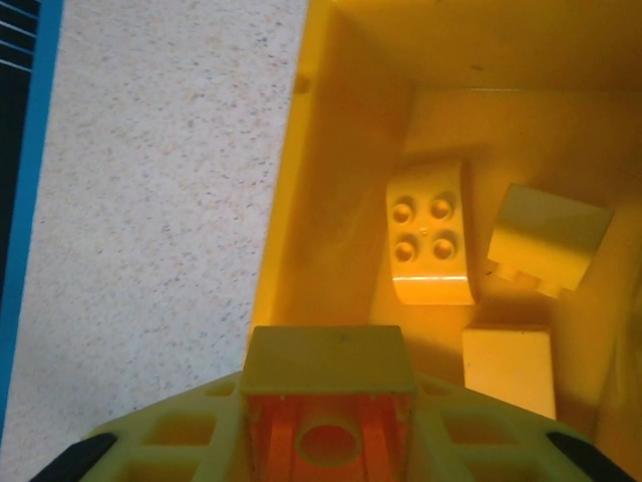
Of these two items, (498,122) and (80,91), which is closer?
(498,122)

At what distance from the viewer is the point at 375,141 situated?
16.5 centimetres

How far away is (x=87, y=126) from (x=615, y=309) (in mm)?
402

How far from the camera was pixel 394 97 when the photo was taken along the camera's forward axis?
17.0 centimetres

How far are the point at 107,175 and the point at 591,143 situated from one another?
339mm

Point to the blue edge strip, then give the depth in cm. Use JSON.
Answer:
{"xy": [20, 201], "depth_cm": 43.8}

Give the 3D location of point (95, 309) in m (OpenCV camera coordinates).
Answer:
(-0.197, 0.056, 0.338)

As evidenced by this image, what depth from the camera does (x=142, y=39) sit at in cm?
30.7

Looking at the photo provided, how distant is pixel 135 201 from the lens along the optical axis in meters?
0.309

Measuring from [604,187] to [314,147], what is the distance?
0.359ft

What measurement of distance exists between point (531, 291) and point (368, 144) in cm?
8.9

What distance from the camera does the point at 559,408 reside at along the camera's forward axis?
0.498ft

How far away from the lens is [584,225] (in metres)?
0.122

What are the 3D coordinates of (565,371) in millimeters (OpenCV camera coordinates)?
(95, 49, 151)

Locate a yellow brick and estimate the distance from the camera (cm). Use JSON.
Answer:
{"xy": [331, 363], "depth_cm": 7.6}

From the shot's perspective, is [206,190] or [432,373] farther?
[206,190]

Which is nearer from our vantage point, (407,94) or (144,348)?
(407,94)

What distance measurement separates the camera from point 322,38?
123mm

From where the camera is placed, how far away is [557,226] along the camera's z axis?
0.126 meters
